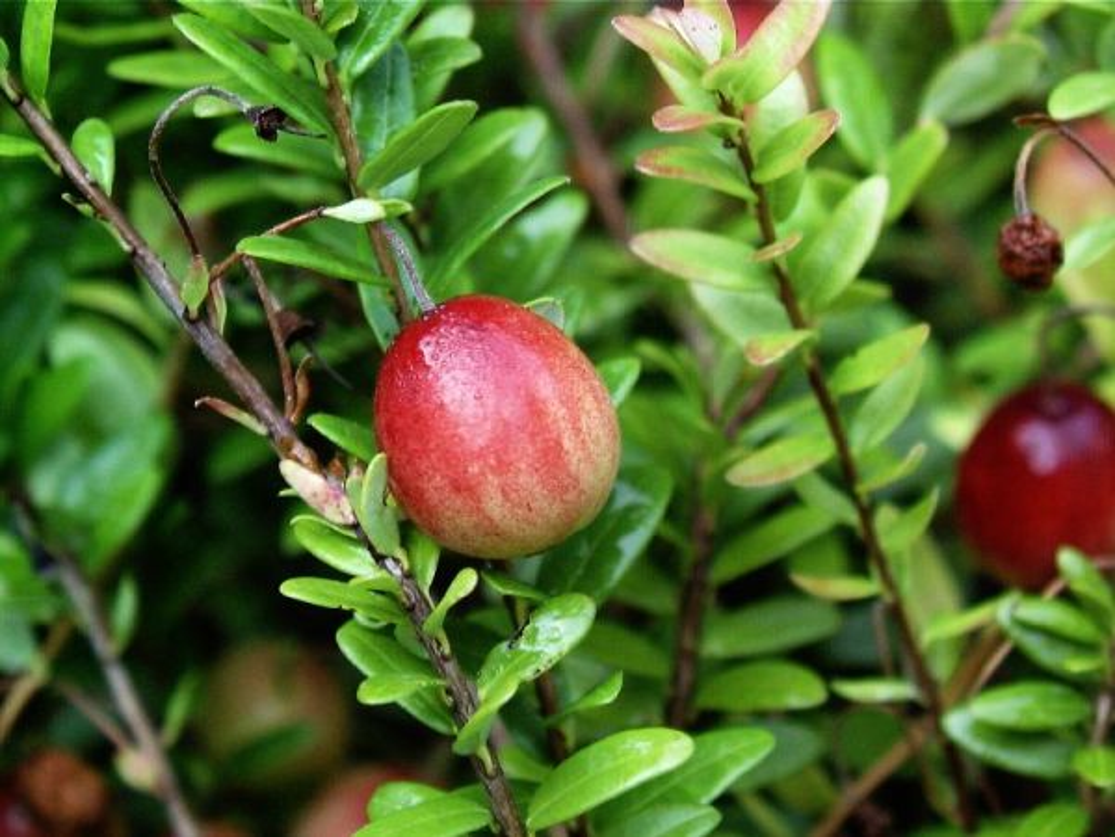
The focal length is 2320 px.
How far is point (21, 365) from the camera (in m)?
0.194
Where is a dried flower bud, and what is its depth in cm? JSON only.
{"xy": [1030, 252], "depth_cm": 16.5}
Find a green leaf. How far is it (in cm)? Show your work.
Position in the image: (606, 772)
Edges: (526, 815), (684, 733)
Size in pixels = √((684 − 526)² + (815 − 733)²) = 178 px
Real size ≈ 1.1 cm
Distance = focal length × real size ÷ size in pixels = 2320 × 1.1 ÷ 178 = 14.3 cm
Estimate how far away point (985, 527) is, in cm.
19.2
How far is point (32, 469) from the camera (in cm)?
19.9
